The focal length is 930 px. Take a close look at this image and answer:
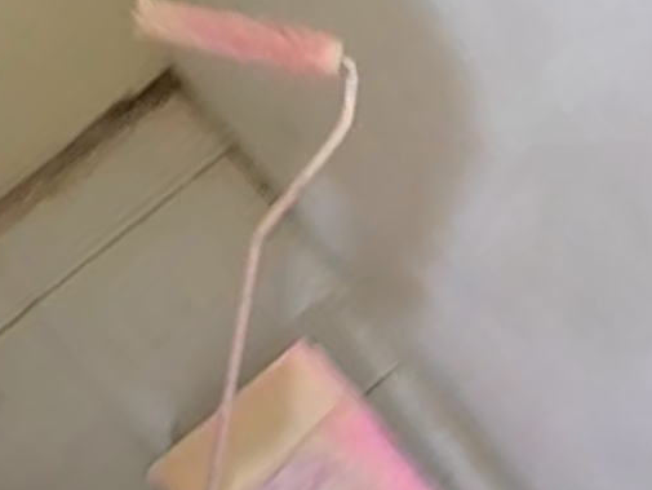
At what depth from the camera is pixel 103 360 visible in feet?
4.37

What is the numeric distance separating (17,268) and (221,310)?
305mm

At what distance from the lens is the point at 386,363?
1326 millimetres

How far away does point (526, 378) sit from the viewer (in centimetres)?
128.5

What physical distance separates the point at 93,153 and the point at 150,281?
0.21 meters

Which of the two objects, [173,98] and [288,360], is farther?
[173,98]

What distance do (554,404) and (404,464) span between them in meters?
0.22

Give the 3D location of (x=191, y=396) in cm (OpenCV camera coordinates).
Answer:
(-19.4, 21.9, 132.5)

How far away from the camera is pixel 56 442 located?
1.30 meters

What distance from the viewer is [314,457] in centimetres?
128.9

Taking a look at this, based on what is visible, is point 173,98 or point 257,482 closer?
point 257,482

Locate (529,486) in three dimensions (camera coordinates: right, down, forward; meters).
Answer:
(0.281, 0.334, 1.283)

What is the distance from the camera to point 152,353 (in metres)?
1.34

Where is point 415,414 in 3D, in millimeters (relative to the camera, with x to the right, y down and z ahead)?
(126, 240, 1312)

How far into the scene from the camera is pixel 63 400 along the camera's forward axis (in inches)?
51.83

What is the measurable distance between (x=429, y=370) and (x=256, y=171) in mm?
376

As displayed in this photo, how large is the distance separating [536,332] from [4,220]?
0.78 m

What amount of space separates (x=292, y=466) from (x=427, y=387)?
221 mm

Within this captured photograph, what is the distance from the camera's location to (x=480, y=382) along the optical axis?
129.6cm

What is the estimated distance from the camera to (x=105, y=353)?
4.374ft
